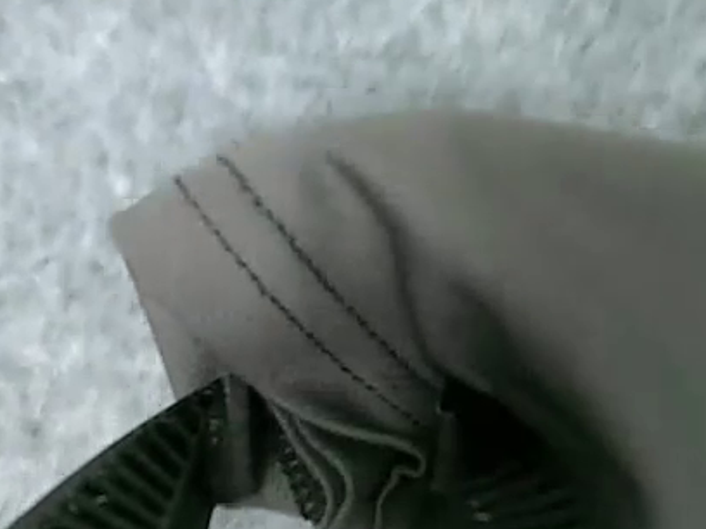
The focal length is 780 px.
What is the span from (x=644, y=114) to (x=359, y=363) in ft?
0.182

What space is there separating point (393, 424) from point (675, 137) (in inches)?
2.33

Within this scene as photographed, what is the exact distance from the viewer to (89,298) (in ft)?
0.364

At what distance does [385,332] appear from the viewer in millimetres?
115

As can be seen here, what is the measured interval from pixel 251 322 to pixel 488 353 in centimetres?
3.5

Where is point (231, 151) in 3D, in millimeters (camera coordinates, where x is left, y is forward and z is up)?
(17, 109, 16)

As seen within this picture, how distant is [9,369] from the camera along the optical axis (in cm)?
11.1

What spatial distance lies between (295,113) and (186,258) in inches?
1.01

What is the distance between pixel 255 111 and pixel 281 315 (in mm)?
29

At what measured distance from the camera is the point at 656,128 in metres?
0.121

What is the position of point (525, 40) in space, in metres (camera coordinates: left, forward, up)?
(-0.024, 0.115, 0.032)

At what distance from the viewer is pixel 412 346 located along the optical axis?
0.383ft

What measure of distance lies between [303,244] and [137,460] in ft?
0.122

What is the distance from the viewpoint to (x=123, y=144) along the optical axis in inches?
4.23

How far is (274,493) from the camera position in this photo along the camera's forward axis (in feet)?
0.393

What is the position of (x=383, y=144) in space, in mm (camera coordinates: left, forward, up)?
(-4, 109, 17)

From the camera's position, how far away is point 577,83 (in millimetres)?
118

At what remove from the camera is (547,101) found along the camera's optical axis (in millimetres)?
117
